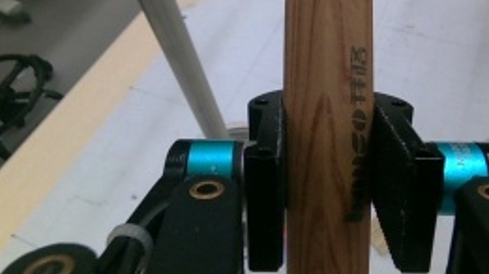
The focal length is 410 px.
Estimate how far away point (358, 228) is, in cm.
9.3
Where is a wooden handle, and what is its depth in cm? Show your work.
Location: (328, 102)
Opposite edges: (285, 106), (371, 106)
Size in the image = 371 - 285 = 86 px
Actual size: about 1.9 cm
Depth = focal length * actual size / size in the image = 410 * 1.9 / 86 = 9.1 cm
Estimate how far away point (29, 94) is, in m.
1.219
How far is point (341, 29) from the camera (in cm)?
8.7
